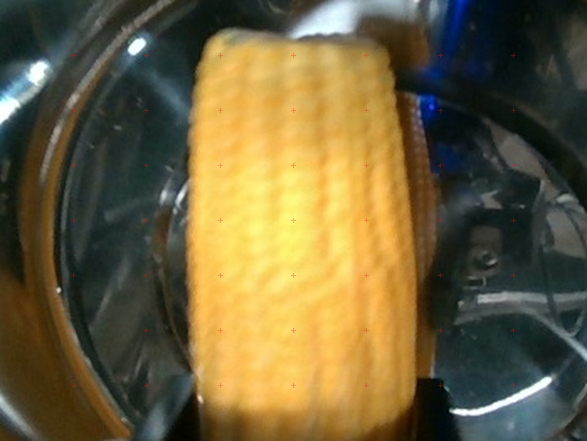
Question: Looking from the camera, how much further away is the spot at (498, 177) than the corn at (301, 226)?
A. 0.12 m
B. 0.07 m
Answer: B

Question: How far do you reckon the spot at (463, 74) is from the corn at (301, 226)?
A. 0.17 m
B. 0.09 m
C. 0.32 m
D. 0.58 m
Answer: B

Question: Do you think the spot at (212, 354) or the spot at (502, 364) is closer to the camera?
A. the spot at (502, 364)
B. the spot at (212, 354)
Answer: B

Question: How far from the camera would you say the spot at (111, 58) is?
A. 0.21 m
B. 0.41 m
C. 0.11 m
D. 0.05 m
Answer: A

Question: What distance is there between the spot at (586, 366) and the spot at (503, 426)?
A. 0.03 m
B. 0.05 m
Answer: A

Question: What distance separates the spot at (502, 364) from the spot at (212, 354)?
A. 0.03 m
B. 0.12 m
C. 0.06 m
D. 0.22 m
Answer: B

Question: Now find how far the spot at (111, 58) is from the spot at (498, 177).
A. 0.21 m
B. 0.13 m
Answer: B

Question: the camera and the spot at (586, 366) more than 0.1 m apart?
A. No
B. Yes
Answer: B

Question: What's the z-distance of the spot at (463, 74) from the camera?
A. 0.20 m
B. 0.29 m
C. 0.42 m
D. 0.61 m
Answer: A

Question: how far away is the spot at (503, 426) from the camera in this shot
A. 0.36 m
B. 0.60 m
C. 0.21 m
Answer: C

